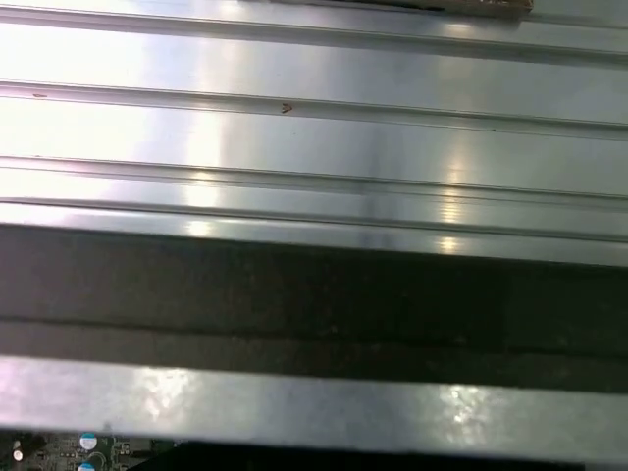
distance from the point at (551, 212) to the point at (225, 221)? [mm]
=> 183
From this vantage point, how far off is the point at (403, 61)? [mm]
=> 214
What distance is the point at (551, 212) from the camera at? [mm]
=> 217
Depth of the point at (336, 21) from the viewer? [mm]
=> 212
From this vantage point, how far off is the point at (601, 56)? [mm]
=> 214
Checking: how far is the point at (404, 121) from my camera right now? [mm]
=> 218
